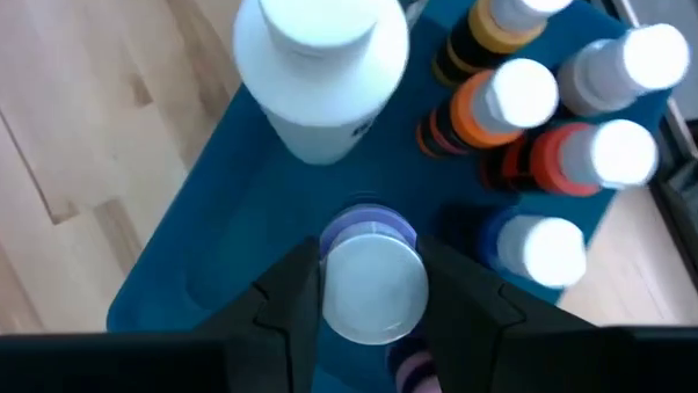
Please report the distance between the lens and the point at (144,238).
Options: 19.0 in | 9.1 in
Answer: 9.1 in
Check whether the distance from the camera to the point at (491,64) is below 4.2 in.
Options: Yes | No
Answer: No
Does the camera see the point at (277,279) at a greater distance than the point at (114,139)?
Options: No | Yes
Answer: No
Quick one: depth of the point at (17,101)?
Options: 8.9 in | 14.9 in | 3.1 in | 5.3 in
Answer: 8.9 in
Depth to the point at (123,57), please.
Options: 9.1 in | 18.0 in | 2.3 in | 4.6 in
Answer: 9.1 in
